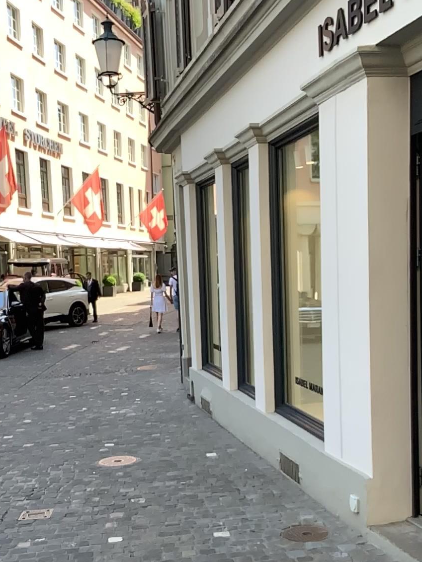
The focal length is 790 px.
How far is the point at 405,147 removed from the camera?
4.40m

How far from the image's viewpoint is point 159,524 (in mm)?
4769

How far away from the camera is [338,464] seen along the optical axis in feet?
15.7

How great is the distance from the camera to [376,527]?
4.37 metres

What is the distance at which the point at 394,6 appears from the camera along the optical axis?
13.0 ft

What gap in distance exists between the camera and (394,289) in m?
4.41

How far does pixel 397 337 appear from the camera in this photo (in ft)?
14.5
